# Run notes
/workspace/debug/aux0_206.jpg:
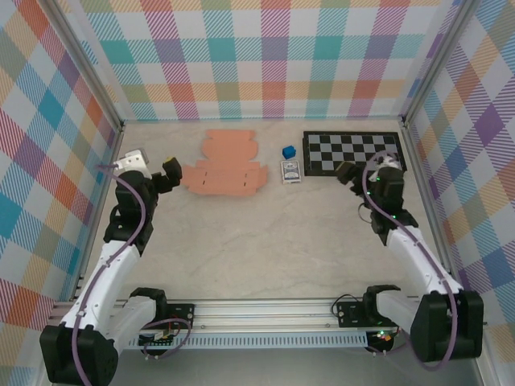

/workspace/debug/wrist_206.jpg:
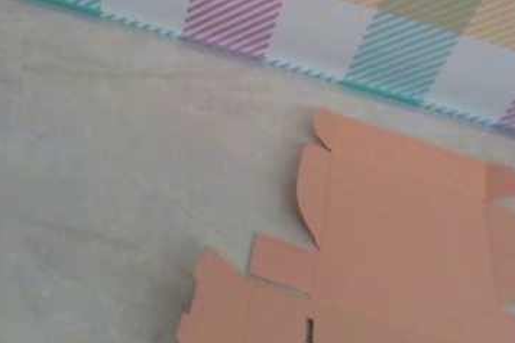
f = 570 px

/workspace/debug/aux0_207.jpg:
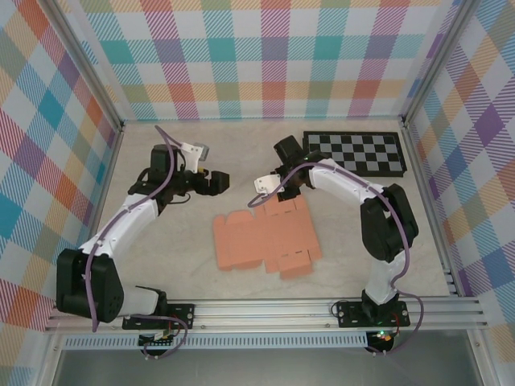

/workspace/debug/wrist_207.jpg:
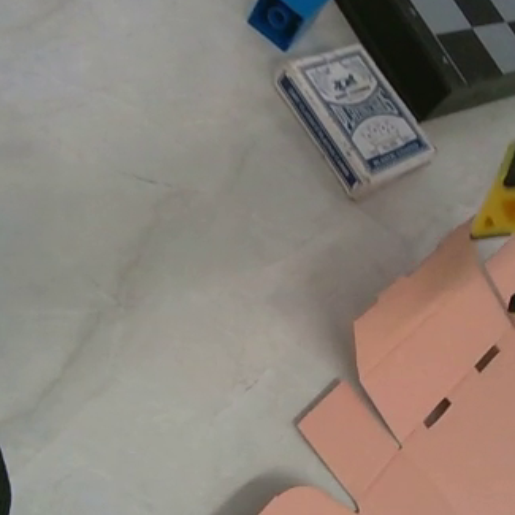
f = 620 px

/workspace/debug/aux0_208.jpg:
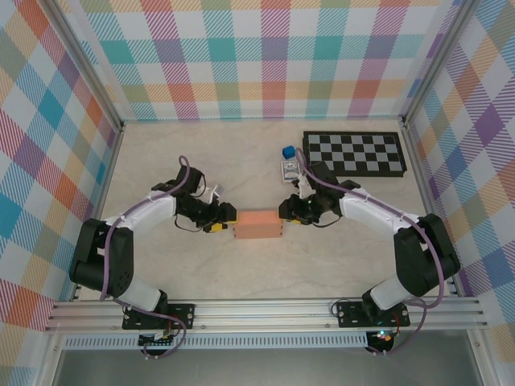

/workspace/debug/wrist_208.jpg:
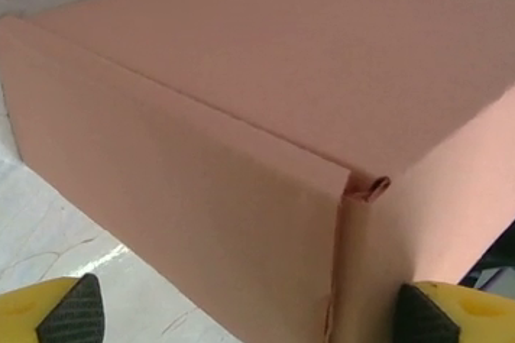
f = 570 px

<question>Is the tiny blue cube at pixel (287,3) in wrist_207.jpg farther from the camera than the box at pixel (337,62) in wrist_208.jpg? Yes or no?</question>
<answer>Yes</answer>
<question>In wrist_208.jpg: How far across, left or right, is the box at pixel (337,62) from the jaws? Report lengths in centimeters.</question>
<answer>1.7 right</answer>
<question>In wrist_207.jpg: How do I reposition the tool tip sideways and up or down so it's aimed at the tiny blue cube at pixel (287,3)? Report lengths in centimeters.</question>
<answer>1.0 left, 3.7 up</answer>
